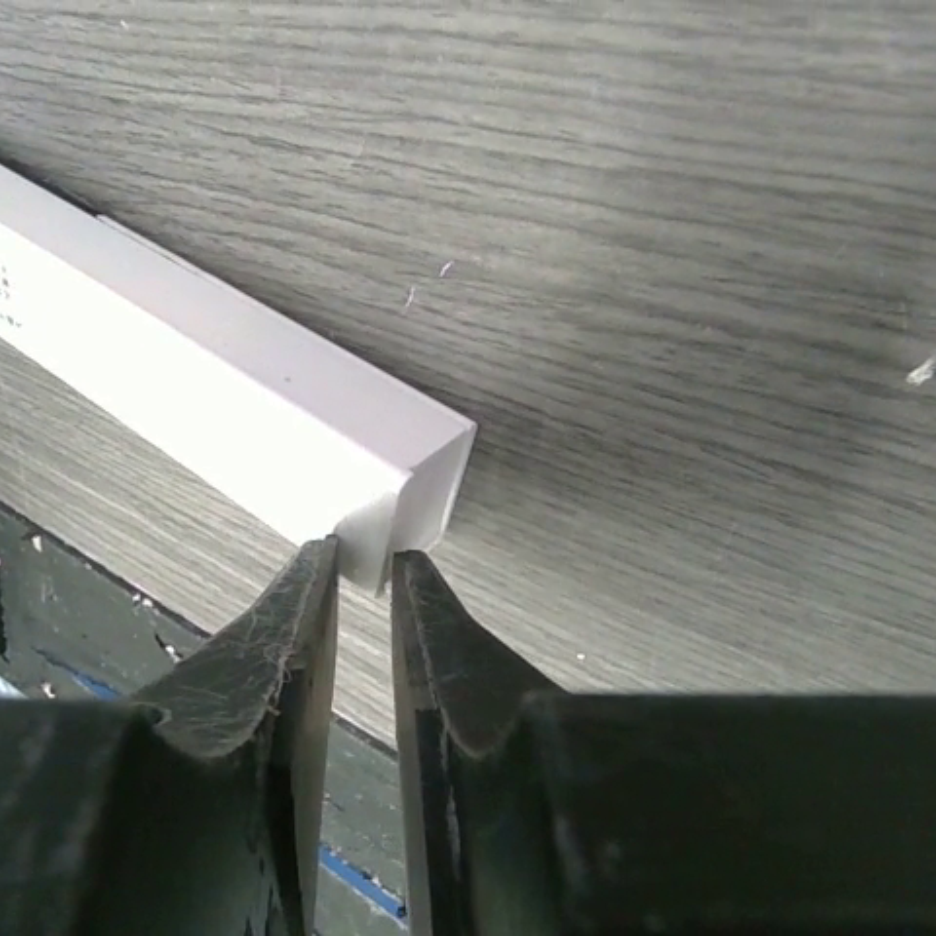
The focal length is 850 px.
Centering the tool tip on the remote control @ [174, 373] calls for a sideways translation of 3.5 centimeters to the left.
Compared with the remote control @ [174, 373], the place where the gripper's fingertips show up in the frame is lower.
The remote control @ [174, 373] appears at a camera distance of 15.7 centimeters.
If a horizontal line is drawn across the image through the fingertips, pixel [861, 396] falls above it.
